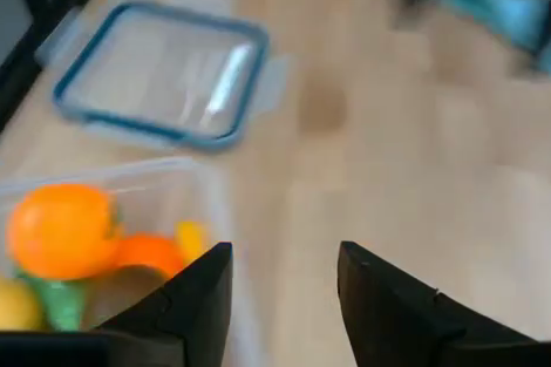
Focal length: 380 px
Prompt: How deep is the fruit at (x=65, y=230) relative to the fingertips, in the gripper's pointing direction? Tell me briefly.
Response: Still 2.9 in.

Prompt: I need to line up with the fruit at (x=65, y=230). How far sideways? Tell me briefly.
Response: 4.1 in to the left, more or less.

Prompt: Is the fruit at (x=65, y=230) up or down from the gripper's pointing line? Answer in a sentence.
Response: It's down in the gripper's frame.

